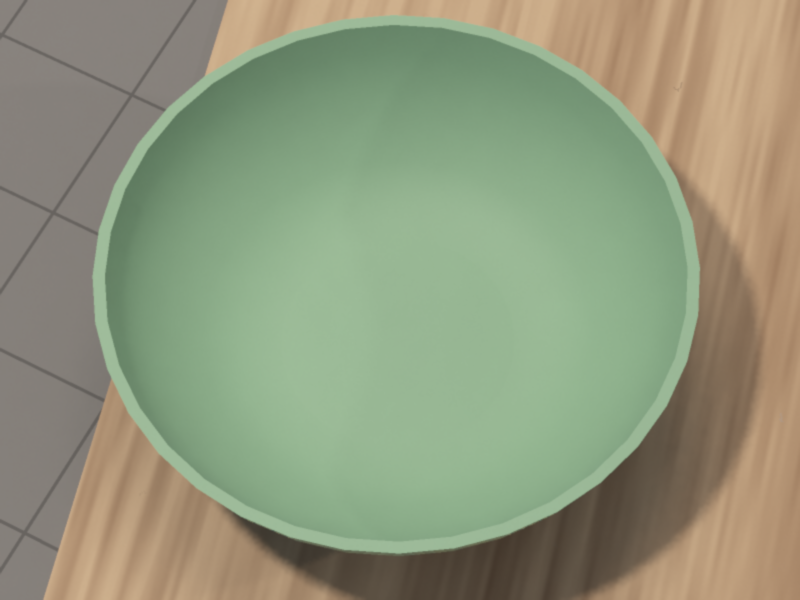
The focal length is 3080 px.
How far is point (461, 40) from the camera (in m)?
0.79
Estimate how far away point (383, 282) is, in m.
0.80
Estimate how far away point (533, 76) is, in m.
0.79
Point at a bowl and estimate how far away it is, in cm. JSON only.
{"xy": [396, 284], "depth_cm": 80.0}
